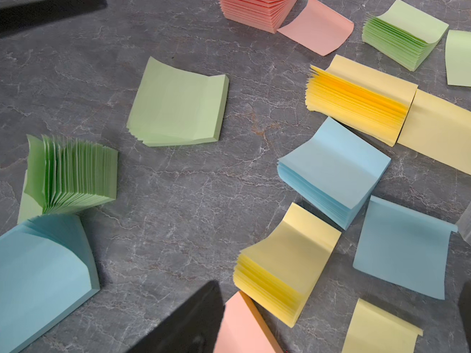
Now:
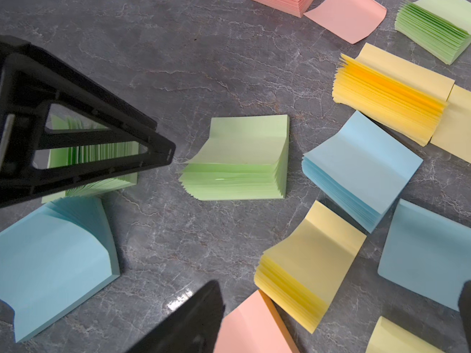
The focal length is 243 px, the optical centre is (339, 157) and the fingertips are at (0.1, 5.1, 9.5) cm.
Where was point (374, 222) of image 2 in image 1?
[348, 220]
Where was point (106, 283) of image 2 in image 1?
[85, 298]
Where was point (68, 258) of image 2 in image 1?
[45, 276]
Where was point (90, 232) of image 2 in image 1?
[68, 249]
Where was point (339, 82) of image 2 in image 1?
[312, 92]
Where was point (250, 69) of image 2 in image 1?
[227, 83]
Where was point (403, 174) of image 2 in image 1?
[373, 173]
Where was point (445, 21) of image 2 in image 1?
[405, 32]
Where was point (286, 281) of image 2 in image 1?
[267, 280]
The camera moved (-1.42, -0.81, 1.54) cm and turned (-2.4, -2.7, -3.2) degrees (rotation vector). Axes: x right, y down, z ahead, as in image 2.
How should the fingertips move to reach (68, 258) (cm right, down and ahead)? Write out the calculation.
In image 1: (45, 276)
Lens distortion: small, but non-square pixels can throw off triangulation
Depth by eye ≈ 19.9 cm
Right of the camera ≈ -22.3 cm
Down from the camera ≈ 7.8 cm
From the fingertips = (right, down, depth) - fingertips = (-22.3, 7.8, 19.9) - (0.1, 5.1, 9.5) = (-22.4, 2.7, 10.4) cm
Between the fingers? no
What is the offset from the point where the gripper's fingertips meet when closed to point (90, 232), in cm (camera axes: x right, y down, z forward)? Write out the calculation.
In image 1: (68, 249)
Lens distortion: small, but non-square pixels can throw off triangulation
Depth by eye ≈ 20.6 cm
Right of the camera ≈ -21.3 cm
Down from the camera ≈ 6.0 cm
From the fingertips = (right, down, depth) - fingertips = (-21.3, 6.0, 20.6) - (0.1, 5.1, 9.5) = (-21.4, 0.9, 11.1) cm
Between the fingers? no
